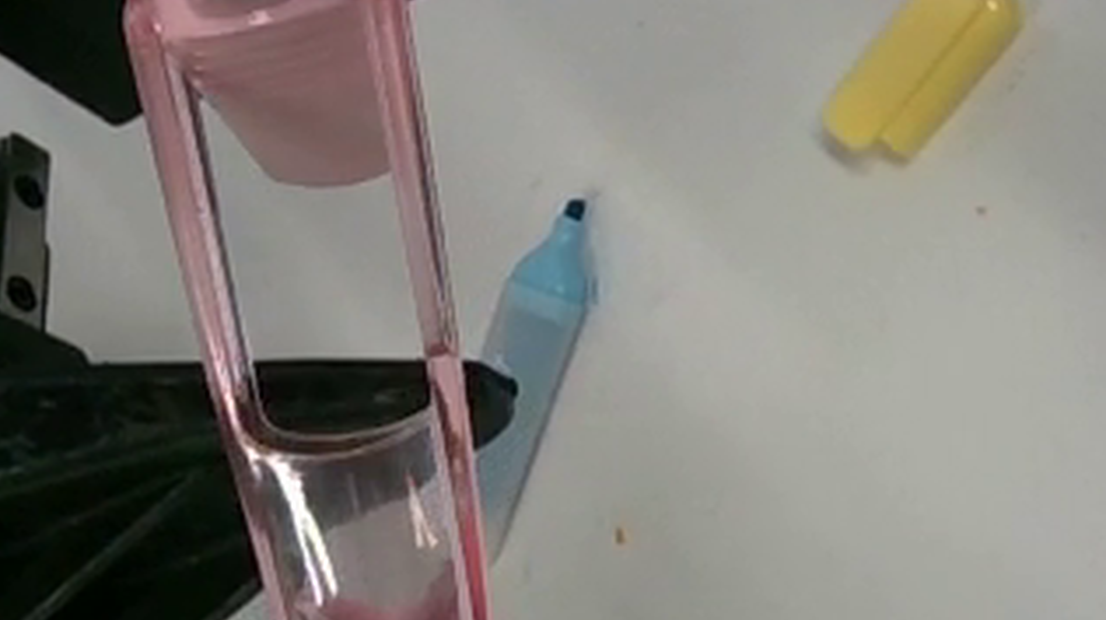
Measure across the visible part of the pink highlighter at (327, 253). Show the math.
Actual size ≈ 2.5 cm
Edges: (183, 276), (439, 236)
Size in pixels = sqrt((439 - 183)^2 + (276 - 236)^2) = 259 px
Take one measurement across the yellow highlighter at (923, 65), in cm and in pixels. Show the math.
Actual size ≈ 2.2 cm
Edges: (884, 33), (962, 97)
Size in pixels = sqrt((962 - 884)^2 + (97 - 33)^2) = 101 px
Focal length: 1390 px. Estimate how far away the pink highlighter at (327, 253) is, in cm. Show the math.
Depth = focal length * actual size / size in pixels = 1390 * 2.5 / 259 = 13.4 cm
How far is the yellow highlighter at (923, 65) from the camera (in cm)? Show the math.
Depth = focal length * actual size / size in pixels = 1390 * 2.2 / 101 = 30.3 cm
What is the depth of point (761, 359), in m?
0.334
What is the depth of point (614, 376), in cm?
35.8
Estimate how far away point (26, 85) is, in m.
0.516
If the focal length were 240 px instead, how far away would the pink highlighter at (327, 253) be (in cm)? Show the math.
Depth = focal length * actual size / size in pixels = 240 * 2.5 / 259 = 2.3 cm
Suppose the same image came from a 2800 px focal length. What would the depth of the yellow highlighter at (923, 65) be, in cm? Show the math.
Depth = focal length * actual size / size in pixels = 2800 * 2.2 / 101 = 61.0 cm
